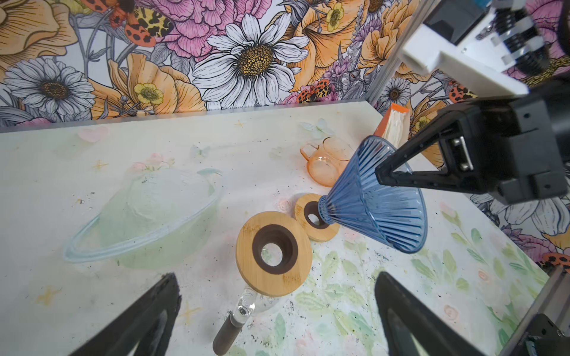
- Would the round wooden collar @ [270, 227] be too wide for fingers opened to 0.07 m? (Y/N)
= Y.
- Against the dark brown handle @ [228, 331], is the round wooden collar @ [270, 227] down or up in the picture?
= up
